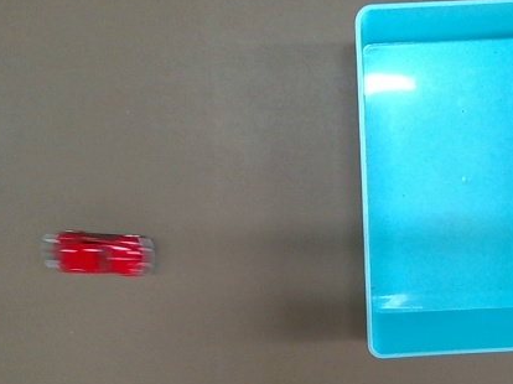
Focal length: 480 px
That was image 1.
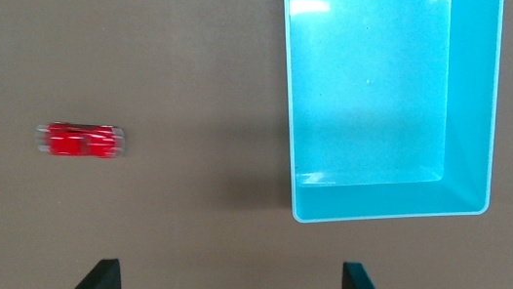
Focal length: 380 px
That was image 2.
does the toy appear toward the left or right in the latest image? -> left
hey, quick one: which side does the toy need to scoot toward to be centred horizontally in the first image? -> right
